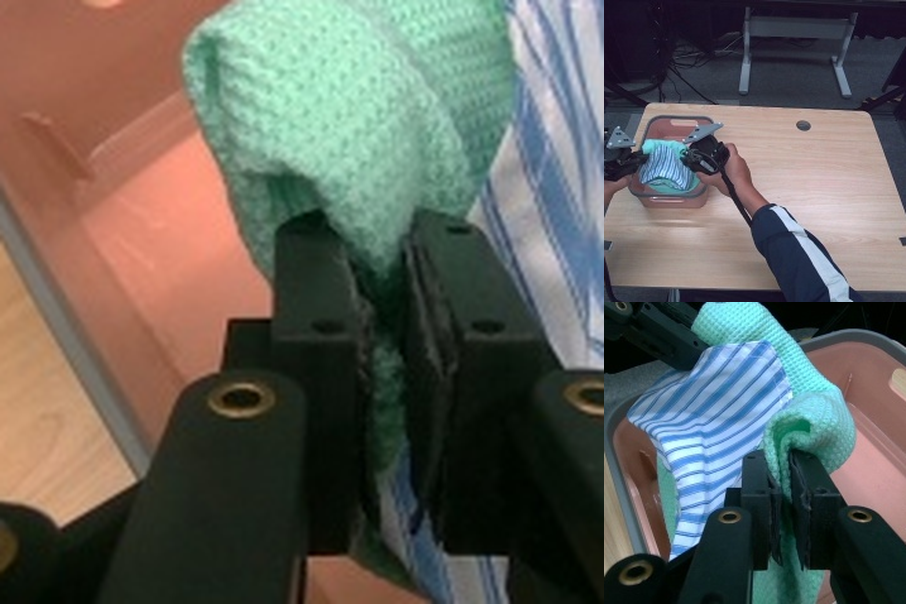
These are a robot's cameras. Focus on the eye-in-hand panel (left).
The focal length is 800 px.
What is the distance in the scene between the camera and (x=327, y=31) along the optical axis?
10.3cm

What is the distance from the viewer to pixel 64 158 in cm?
29.4

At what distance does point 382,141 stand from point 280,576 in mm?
63

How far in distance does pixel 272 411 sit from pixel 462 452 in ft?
0.072

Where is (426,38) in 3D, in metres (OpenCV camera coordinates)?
(0.019, -0.039, 0.117)

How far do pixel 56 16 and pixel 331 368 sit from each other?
0.738 ft

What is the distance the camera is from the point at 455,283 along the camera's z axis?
0.089 meters

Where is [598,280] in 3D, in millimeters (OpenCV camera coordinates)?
(44, -3, 116)

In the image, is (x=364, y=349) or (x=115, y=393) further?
(x=115, y=393)

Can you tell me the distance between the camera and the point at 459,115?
0.120 m

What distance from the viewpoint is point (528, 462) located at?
75mm

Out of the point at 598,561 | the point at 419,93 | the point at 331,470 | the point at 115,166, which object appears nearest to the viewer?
the point at 598,561

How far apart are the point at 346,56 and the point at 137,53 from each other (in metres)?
0.208

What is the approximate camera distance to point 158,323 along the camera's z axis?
0.890 feet

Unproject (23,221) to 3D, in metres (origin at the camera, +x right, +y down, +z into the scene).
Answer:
(-0.071, -0.021, 0.205)

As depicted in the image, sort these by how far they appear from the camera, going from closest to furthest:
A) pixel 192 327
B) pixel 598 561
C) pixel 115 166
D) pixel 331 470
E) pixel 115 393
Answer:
pixel 598 561, pixel 331 470, pixel 115 393, pixel 192 327, pixel 115 166

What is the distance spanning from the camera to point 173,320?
27.1 centimetres

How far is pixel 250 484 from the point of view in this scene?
6.3 centimetres

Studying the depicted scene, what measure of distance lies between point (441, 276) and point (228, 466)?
0.120 ft

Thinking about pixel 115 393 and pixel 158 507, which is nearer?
pixel 158 507

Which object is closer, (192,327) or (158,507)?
(158,507)

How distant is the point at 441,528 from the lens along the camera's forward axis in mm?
85

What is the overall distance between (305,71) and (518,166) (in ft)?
0.112
